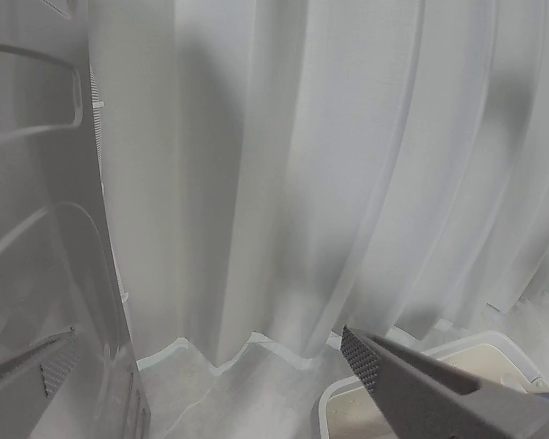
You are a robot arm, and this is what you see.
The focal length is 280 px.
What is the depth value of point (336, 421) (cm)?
38 centimeters

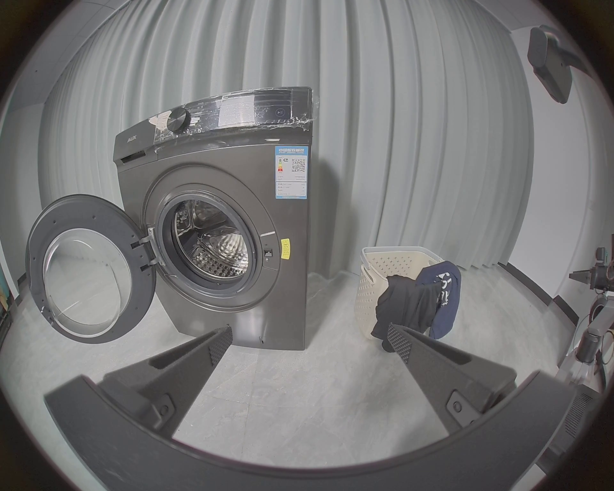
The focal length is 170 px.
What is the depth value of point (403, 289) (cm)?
47 centimeters

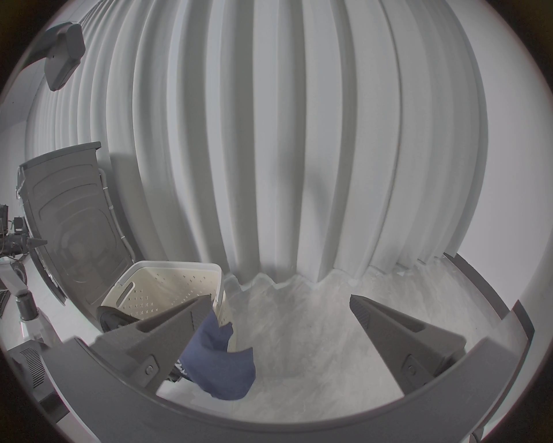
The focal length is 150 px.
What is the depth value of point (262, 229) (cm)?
70 centimeters

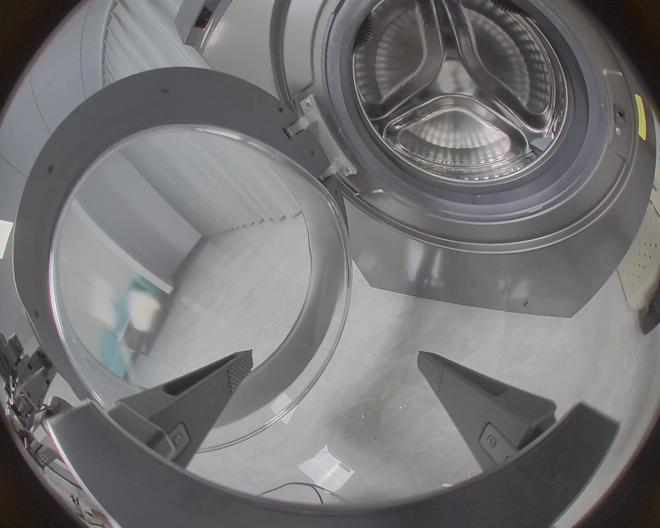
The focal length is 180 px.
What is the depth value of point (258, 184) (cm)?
118 centimeters

